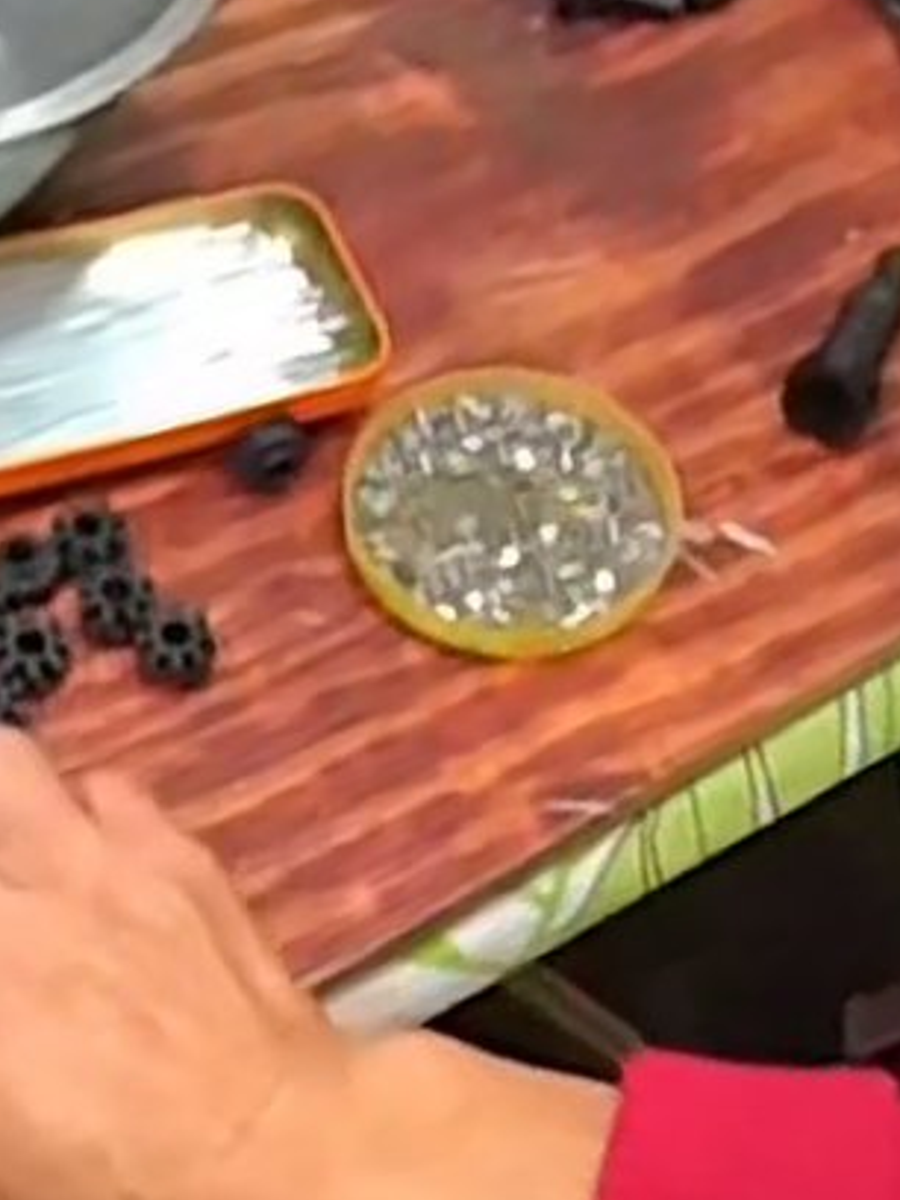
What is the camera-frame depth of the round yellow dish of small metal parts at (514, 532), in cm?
55.6
